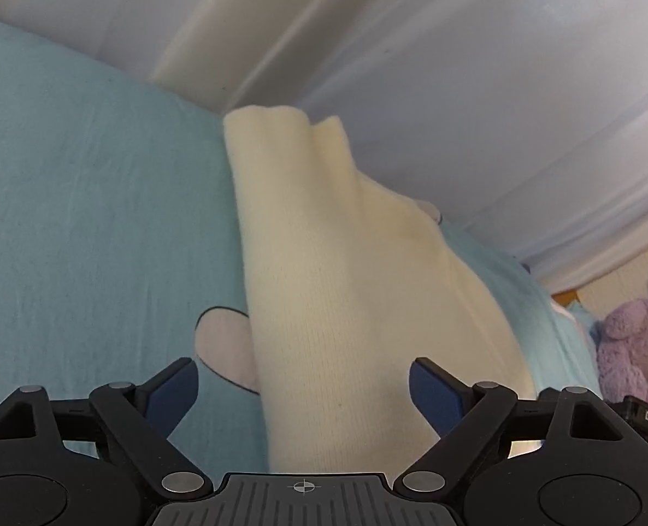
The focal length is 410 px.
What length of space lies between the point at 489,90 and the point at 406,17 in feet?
0.425

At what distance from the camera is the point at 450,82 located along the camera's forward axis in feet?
1.166

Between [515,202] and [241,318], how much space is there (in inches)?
18.56

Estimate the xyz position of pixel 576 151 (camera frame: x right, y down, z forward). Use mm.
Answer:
(341, -150, 452)

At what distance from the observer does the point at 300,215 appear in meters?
0.220

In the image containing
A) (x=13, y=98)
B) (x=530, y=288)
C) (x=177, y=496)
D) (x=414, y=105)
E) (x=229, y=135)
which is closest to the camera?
(x=177, y=496)

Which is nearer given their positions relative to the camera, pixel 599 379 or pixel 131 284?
pixel 131 284

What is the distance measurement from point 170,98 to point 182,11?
0.066 m

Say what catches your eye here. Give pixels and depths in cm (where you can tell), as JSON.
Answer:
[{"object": "cream knitted garment", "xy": [345, 287]}, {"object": "white curtain", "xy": [411, 41], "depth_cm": 31.3}, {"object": "teal bed sheet", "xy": [28, 210], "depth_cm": 15.2}]

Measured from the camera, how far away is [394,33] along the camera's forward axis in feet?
1.001

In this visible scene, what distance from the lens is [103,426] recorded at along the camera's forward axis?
75 mm

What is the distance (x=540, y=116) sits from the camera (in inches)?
15.76

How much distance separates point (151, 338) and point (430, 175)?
0.389 meters

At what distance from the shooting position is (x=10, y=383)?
11.5 cm

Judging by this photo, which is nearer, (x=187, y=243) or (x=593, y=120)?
(x=187, y=243)

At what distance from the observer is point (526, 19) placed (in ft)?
0.969

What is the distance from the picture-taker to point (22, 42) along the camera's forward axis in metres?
0.186

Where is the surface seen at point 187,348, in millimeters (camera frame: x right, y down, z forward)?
(-63, 40, 177)
